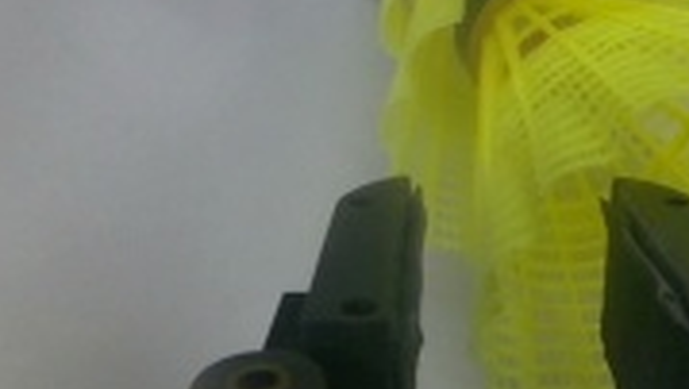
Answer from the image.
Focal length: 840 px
Input: Who's farther from the camera here, the yellow shuttlecocks @ (625, 63) or point (5, 117)? Answer in a sentence.
Output: Between the yellow shuttlecocks @ (625, 63) and point (5, 117), the greater distance from the camera belongs to point (5, 117).
Input: Any idea how far point (644, 298) is from point (490, 63)? Answer in a sentence.
Output: Point (644, 298) and point (490, 63) are 4 centimetres apart.
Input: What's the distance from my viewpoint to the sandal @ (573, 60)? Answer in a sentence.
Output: I can't see the sandal here.
Input: Report the depth value at point (67, 367). Answer in a sentence.
Output: The estimated depth of point (67, 367) from the camera is 15 centimetres.
